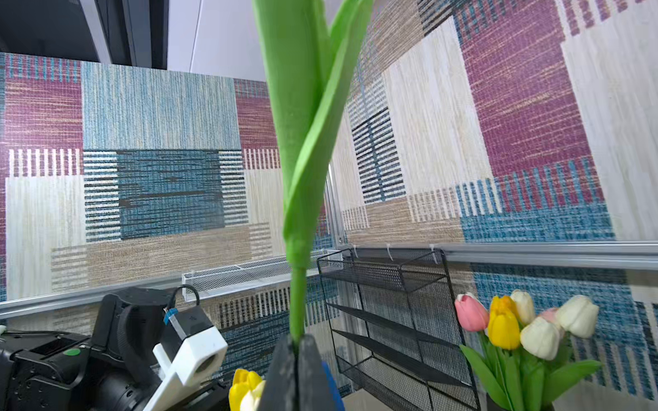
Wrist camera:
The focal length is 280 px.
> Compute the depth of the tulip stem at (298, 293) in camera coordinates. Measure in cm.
8.8
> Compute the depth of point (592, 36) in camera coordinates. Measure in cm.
42.0
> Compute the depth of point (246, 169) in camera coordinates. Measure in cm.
83.6
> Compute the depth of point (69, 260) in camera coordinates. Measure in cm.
58.3
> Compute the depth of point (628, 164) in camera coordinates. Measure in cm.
41.8
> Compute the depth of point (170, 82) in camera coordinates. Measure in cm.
73.8
